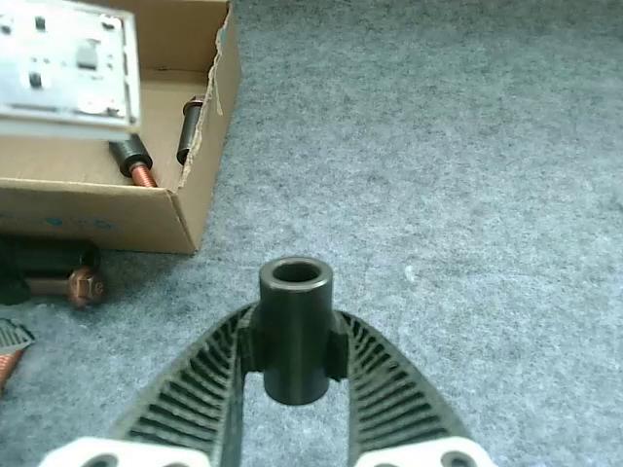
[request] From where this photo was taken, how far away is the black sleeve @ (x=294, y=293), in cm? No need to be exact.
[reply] 10 centimeters
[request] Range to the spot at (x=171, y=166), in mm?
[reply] 258 millimeters
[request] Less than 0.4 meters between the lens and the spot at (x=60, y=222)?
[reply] yes
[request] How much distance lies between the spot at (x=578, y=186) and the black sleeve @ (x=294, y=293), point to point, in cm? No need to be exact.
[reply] 22 centimeters
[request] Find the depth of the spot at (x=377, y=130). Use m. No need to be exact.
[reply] 0.28 meters
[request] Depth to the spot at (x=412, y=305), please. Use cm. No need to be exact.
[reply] 21 centimeters
